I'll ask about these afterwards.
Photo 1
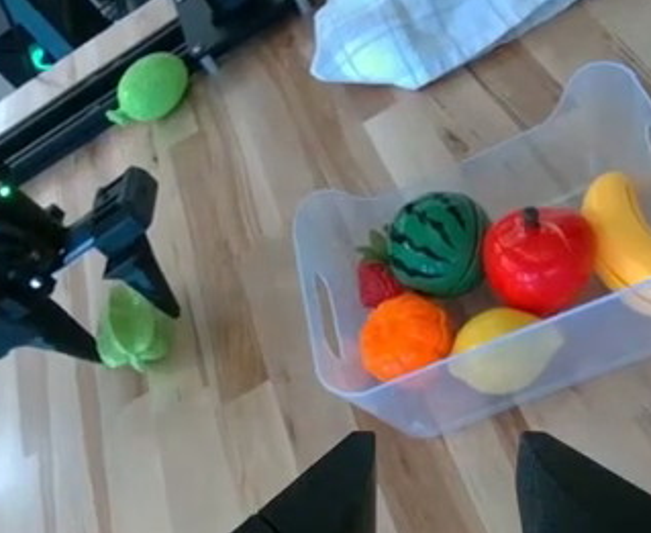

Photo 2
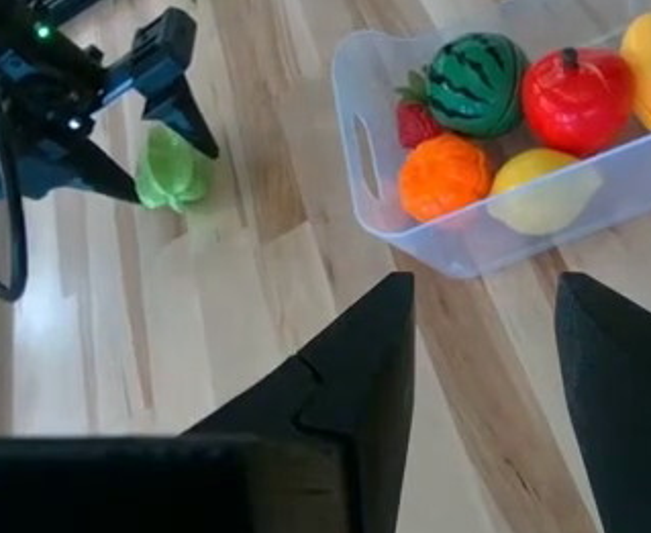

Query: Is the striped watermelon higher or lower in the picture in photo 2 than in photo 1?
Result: higher
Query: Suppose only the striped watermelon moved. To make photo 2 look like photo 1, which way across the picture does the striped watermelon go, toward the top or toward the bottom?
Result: toward the bottom
